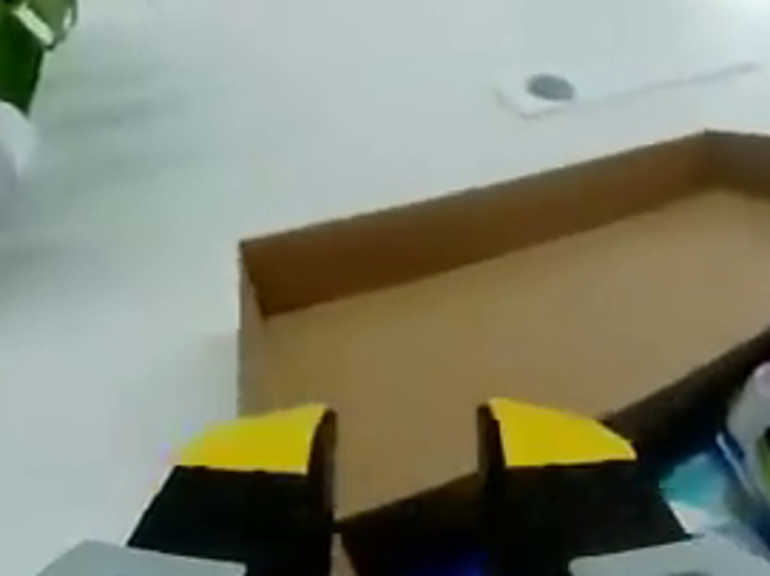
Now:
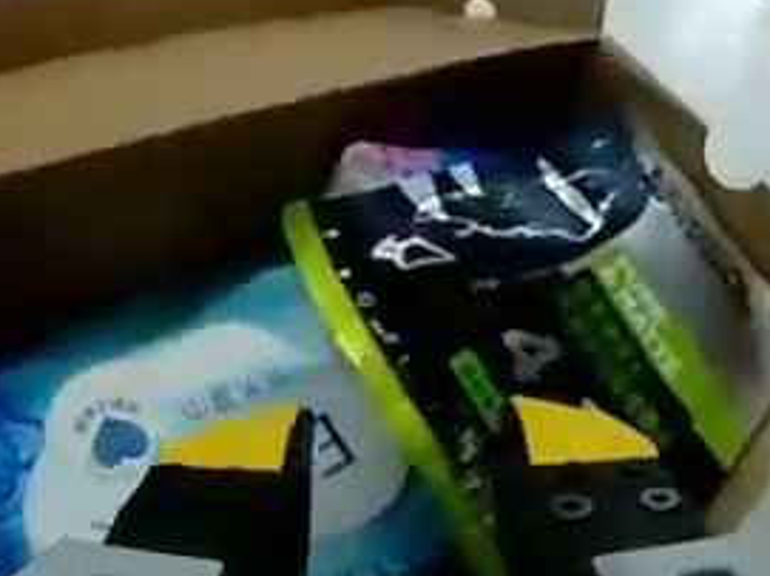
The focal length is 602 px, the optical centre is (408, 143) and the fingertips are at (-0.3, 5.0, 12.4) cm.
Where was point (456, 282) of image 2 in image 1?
out of view
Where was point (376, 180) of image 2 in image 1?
out of view
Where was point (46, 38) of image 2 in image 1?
[426, 257]
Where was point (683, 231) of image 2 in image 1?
out of view
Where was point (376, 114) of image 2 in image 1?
out of view
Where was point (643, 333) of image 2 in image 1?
out of view
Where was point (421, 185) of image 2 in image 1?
out of view
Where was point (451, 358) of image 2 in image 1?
out of view
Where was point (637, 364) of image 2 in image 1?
out of view
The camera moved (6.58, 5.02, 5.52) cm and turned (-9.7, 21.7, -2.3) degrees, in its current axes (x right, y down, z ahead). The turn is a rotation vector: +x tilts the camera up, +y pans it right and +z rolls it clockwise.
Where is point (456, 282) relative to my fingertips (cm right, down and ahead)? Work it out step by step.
Same point in image 1: out of view, so can't triangulate
Depth by eye: about 14.4 cm
Right of the camera = (x - centre x) * depth / focal length = (456 - 408) * 14.4 / 602 = 1.1 cm
Down from the camera = (y - centre y) * depth / focal length = (282 - 143) * 14.4 / 602 = 3.3 cm
Offset = (right, down, depth) - fingertips = (1.1, 3.3, 14.4) - (-0.3, 5.0, 12.4) = (1.4, -1.7, 2.0) cm
Between the fingers? no
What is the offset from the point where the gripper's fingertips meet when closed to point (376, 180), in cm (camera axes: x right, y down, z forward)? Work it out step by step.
Same point in image 1: out of view, so can't triangulate
Depth by eye: about 17.1 cm
Right of the camera = (x - centre x) * depth / focal length = (376 - 408) * 17.1 / 602 = -0.9 cm
Down from the camera = (y - centre y) * depth / focal length = (180 - 143) * 17.1 / 602 = 1.1 cm
Offset = (right, down, depth) - fingertips = (-0.9, 1.1, 17.1) - (-0.3, 5.0, 12.4) = (-0.6, -3.9, 4.7) cm
Between the fingers? no
